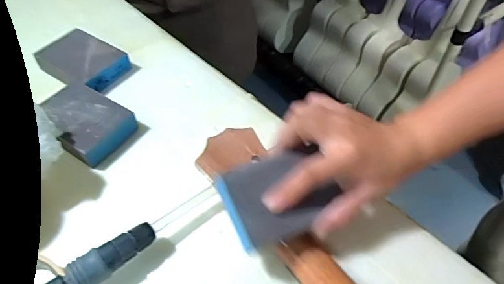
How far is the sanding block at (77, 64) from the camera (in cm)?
50.4
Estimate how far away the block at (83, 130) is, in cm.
43.8
